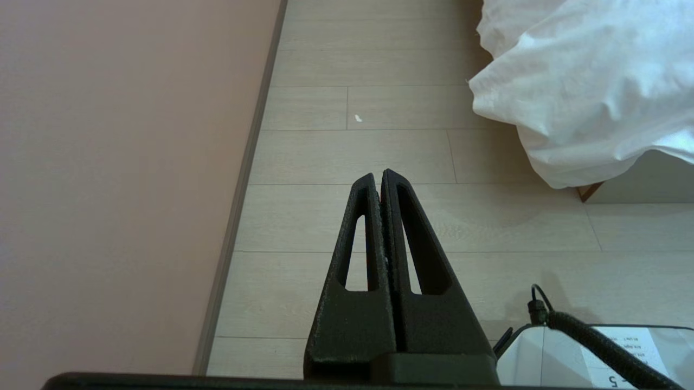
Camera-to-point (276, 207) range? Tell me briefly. Somewhere near 907 mm.
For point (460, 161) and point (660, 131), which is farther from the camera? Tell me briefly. Point (460, 161) is further.
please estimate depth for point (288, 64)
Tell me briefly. Depth: 1228 mm.
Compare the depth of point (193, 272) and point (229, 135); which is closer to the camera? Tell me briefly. That's point (193, 272).
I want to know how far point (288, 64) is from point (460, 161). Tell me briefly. 679 mm or so.
